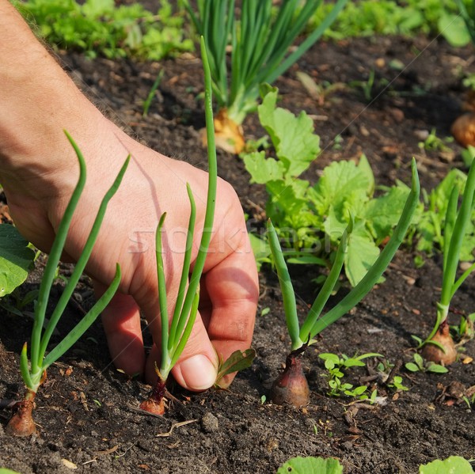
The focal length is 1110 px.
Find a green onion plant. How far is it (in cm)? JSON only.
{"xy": [184, 290], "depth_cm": 45.2}
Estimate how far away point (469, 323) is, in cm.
57.5
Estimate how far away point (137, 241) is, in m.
0.450
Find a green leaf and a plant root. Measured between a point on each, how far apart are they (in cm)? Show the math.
Green leaf: at (290, 135), depth: about 62.0 cm
Plant root: at (291, 383), depth: about 49.6 cm
Difference across the image: about 12.2 cm
Depth difference = 62.0 - 49.6 = 12.4 cm
Distance = sqrt(difference across the image^2 + depth difference^2) = sqrt(12.2^2 + 12.4^2) = 17.4 cm
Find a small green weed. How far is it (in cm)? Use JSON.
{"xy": [339, 373], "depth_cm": 51.0}
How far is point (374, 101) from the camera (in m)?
0.825
